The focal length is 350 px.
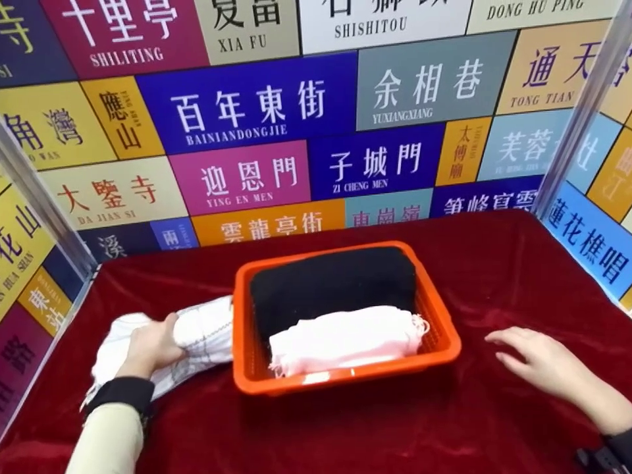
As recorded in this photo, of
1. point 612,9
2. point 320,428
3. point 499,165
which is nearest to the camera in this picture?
point 320,428

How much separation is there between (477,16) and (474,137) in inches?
9.85

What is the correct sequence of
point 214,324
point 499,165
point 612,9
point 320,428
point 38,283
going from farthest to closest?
point 499,165 → point 38,283 → point 612,9 → point 214,324 → point 320,428

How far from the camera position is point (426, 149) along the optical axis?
81.9cm

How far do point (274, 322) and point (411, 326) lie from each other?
0.710 ft

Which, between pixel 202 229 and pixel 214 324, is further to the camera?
pixel 202 229

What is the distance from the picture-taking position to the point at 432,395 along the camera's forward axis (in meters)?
0.572

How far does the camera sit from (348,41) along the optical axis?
63.6 centimetres

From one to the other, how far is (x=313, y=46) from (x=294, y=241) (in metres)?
0.449

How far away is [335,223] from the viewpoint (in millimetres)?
921

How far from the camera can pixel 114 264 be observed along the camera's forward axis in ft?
2.832

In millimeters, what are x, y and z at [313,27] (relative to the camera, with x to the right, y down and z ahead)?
(-4, -366, 612)

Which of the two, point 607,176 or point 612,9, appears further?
point 607,176

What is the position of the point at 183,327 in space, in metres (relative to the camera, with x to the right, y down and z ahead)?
(-0.230, 0.157, 0.590)

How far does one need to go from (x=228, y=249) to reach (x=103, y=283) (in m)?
0.306

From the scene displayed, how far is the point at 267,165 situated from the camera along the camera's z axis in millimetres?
799

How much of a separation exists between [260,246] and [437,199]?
475 mm

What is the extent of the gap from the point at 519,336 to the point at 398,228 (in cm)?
46.6

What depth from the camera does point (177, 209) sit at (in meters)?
0.844

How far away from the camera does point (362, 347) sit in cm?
50.5

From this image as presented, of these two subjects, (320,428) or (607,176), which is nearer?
(320,428)

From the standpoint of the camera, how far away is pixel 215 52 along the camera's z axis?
620 mm

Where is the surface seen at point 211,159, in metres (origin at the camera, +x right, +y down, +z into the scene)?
(-0.235, -0.174, 0.775)
